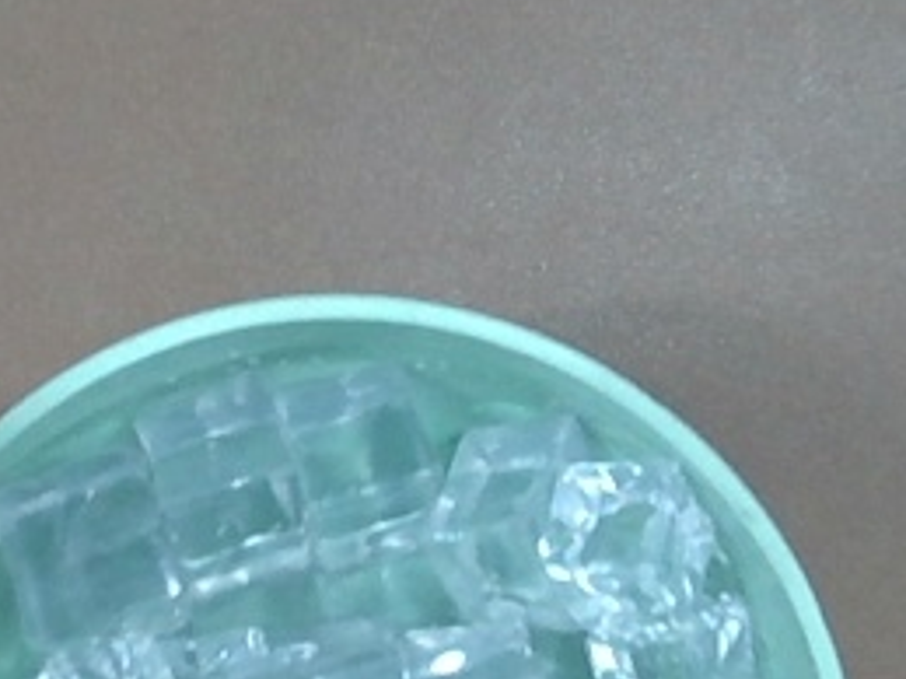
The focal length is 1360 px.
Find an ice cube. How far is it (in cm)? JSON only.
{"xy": [365, 460], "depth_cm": 18.9}
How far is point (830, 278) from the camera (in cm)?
22.3
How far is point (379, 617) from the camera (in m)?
0.19
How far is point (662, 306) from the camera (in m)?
0.22
